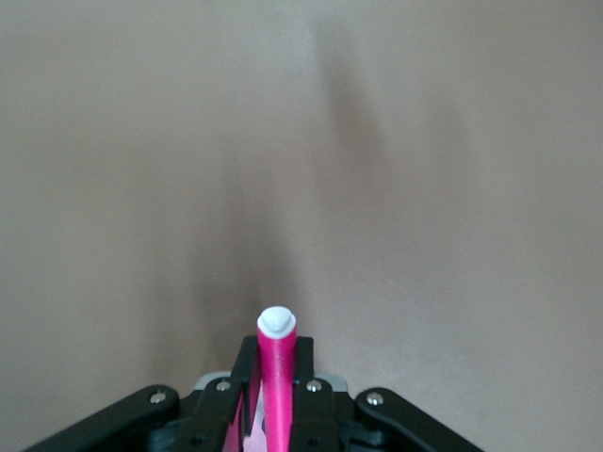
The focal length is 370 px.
Euclidean distance point x=506, y=426 to the magenta pen located at x=277, y=377: 24.4 cm
deeper of the magenta pen located at x=277, y=377 and point x=42, y=93: Point x=42, y=93
direct distance point x=122, y=152–point x=159, y=285: 14.1 cm
foreground pick, point x=73, y=92 vs point x=454, y=397: Point x=454, y=397
farther from lens, point x=122, y=152 or point x=506, y=426: Point x=122, y=152
point x=345, y=80 range from camera: 37.8 cm
camera range to point x=159, y=285: 31.9 cm
